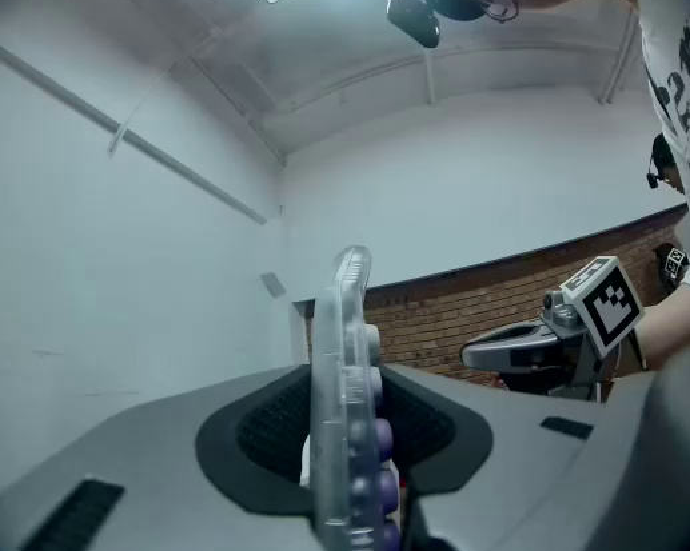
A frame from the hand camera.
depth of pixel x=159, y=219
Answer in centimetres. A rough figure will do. I'd say 92 centimetres.
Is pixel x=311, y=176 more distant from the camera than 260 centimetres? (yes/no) No
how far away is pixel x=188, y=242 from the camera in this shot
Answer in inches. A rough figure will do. Somewhere near 43 inches.
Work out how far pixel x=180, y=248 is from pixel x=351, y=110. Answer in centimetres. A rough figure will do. 216 centimetres or so.
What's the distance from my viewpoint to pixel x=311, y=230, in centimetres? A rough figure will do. That's 191 centimetres.
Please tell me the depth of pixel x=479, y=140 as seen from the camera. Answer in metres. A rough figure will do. Estimated at 1.52 metres.
